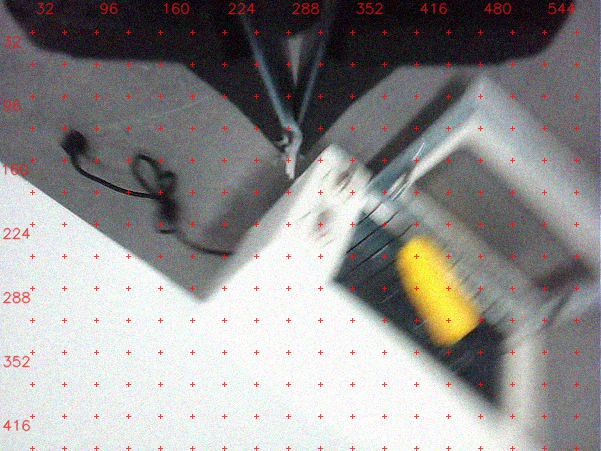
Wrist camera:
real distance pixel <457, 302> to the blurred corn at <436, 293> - 27 mm.
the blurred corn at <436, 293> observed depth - 459 mm.
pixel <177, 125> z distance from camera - 601 mm.
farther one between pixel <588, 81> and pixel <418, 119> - Pixel <418, 119>.
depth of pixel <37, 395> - 657 mm.
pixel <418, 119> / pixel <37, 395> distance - 681 mm.
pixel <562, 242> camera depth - 480 mm.
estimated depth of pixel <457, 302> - 464 mm.
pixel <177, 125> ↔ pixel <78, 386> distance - 455 mm.
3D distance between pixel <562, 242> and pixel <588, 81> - 181 mm.
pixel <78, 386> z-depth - 694 mm.
